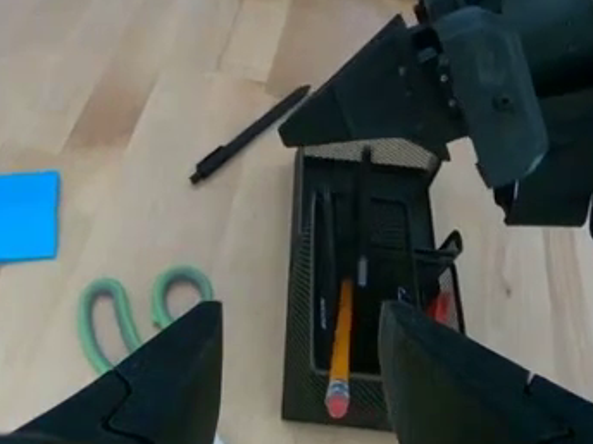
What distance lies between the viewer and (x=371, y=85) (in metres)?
0.248

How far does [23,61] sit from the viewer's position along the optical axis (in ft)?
1.532

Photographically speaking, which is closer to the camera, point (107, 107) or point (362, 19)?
point (107, 107)

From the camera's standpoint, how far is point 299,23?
548mm

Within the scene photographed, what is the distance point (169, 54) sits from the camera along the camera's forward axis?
49.8 cm

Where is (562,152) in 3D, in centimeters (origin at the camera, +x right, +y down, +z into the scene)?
(10.8, -2.8, 24.0)

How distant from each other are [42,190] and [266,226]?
6.53 inches

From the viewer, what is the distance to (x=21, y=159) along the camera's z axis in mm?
411

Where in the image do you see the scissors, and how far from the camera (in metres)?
(124, 307), 0.354 metres

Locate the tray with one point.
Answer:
(304, 382)

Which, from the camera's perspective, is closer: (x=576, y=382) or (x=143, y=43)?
(x=576, y=382)

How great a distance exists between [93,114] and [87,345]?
202 millimetres

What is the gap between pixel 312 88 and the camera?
19.67 inches

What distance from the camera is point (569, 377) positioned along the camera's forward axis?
38.5 cm

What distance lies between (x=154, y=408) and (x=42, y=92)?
45.5cm

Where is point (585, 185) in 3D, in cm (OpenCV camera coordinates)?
(11.9, -1.5, 24.5)

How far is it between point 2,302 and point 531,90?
0.325 m

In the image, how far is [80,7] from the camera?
0.516 meters
